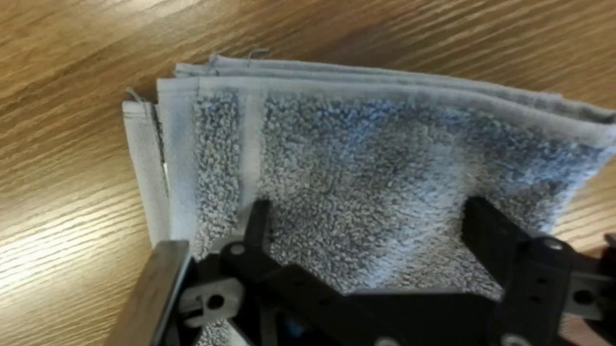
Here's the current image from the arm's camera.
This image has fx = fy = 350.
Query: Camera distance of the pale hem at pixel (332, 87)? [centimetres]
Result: 13.9 centimetres
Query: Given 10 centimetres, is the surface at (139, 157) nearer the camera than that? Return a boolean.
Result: false
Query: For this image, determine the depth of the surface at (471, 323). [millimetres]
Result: 84 millimetres
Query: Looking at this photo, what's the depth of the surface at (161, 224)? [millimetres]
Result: 175 millimetres
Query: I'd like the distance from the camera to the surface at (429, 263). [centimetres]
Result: 17.1 centimetres
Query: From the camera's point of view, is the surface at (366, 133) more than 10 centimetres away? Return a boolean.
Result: true
